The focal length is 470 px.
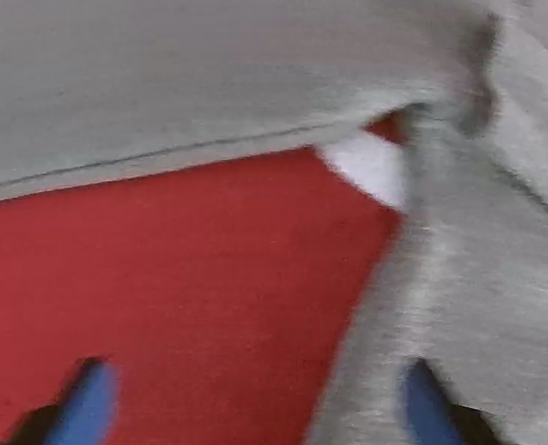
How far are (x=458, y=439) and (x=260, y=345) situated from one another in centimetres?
7.5

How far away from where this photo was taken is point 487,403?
143 mm

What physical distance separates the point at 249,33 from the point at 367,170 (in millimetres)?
67

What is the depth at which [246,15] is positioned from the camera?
6.60 inches

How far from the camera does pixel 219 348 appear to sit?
0.141 meters

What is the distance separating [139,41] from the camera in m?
0.161

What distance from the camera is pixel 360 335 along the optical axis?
0.469ft

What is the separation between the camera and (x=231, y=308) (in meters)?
0.145

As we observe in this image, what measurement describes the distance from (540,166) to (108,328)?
0.174 m

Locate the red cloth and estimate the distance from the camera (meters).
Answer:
(177, 292), 0.145 meters

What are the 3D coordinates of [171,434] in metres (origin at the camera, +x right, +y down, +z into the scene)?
(-0.032, 0.066, 0.133)

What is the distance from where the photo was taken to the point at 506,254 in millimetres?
157

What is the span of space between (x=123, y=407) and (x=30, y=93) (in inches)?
4.63

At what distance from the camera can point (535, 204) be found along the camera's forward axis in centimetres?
16.4

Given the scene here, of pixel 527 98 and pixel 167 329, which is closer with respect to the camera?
pixel 167 329

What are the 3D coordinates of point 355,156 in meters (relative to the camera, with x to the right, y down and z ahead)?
(0.029, -0.023, 0.163)
